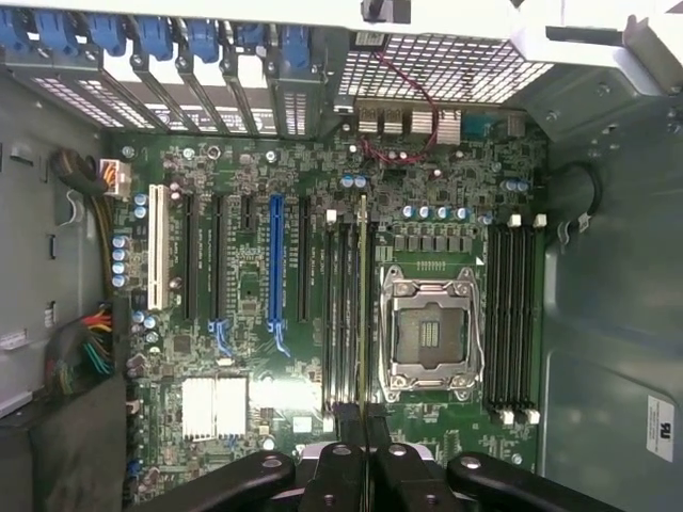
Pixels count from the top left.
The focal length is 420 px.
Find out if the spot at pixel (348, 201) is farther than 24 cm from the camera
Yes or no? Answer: Yes
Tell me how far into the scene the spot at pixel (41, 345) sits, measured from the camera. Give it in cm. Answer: ~22.8 cm
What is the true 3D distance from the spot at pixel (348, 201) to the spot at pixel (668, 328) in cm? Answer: ~20.5 cm
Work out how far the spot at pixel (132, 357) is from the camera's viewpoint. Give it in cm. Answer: ~29.3 cm
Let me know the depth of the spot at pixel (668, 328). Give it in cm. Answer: ~21.1 cm
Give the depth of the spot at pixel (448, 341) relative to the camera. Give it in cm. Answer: ~31.9 cm
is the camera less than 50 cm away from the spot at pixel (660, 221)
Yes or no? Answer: Yes
